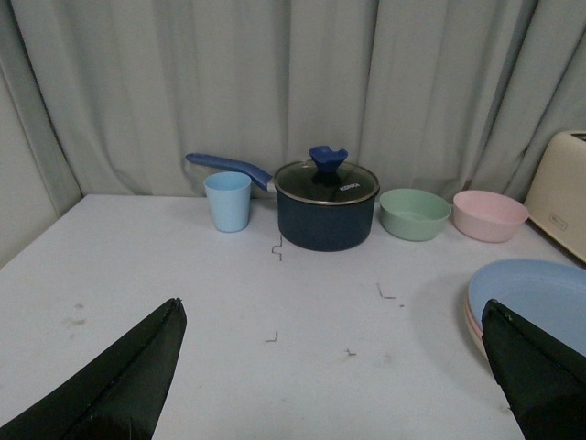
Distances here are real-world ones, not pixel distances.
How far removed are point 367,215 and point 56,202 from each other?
548 mm

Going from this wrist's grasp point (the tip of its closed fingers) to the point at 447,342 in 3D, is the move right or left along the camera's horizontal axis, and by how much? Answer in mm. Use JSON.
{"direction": "right", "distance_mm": 173}

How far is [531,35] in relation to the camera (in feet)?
1.756

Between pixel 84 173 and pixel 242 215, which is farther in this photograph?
pixel 84 173

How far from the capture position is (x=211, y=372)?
1.279ft

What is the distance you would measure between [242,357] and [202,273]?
0.541 ft

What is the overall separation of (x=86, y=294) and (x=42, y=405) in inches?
19.41

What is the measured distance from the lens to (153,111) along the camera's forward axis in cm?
60.5

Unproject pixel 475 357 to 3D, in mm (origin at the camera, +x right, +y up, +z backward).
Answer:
(206, -149, -409)

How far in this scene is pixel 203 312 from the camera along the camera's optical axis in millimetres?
466

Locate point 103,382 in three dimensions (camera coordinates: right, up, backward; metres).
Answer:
(-0.036, -0.029, -0.068)

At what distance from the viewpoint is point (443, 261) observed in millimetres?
566

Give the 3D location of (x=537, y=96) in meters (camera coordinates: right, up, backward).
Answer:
(0.392, 0.206, -0.581)

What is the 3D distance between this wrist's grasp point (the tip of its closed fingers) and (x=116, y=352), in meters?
0.053

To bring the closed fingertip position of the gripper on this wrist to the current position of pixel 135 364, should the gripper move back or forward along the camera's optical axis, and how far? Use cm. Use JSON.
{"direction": "back", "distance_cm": 2.7}

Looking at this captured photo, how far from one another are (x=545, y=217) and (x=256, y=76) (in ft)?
1.764

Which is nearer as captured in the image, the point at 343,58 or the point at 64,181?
the point at 343,58

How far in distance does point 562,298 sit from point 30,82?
836 millimetres

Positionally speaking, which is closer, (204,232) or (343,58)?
(343,58)

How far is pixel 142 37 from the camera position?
53.9 cm

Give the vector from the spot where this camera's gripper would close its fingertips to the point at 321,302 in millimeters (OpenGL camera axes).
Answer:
(30, -80, -384)

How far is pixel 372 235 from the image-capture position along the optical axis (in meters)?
0.625

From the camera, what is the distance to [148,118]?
2.012 feet

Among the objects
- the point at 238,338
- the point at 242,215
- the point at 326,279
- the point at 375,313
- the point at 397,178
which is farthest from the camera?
the point at 397,178

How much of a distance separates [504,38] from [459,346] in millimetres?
449

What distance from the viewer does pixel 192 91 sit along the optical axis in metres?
0.595

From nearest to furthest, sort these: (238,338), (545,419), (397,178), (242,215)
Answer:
(545,419)
(238,338)
(242,215)
(397,178)
